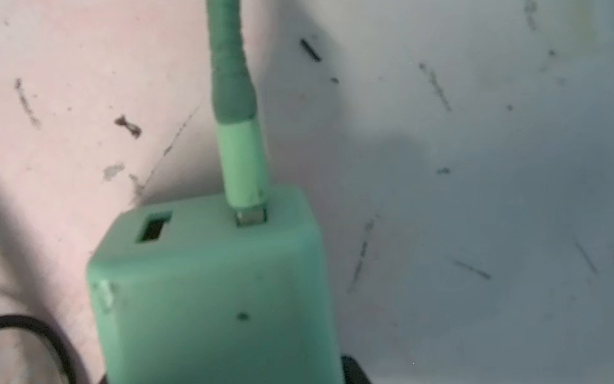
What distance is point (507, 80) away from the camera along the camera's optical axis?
0.321 ft

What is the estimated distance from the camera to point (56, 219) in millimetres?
89

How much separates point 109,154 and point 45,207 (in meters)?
0.019

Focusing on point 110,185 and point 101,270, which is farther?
point 110,185

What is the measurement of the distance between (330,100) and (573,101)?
2.03 inches

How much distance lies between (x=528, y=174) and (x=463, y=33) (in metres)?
0.033

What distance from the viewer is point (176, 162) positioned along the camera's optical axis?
91mm

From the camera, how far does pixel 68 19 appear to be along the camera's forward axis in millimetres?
77

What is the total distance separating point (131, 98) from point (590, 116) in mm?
98

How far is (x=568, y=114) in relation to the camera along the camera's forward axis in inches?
4.04

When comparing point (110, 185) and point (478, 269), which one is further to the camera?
point (478, 269)

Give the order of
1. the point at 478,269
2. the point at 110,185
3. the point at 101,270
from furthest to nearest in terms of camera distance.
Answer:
1. the point at 478,269
2. the point at 110,185
3. the point at 101,270

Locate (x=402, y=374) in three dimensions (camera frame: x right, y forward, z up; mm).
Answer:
(21, 117, -41)

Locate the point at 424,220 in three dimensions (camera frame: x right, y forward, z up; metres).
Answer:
(0.025, 0.105, -0.005)

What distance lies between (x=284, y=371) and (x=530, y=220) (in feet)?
0.218

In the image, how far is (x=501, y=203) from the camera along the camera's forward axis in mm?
107

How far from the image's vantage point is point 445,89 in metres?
0.096

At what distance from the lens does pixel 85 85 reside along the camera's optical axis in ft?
0.268

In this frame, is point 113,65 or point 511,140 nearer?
point 113,65

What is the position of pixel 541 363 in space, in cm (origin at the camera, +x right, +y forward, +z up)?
(5.4, 12.2, -3.7)

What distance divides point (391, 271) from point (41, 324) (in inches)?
3.27

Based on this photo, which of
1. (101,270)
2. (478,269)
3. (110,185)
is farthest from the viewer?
(478,269)

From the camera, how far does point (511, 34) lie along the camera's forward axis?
0.095m
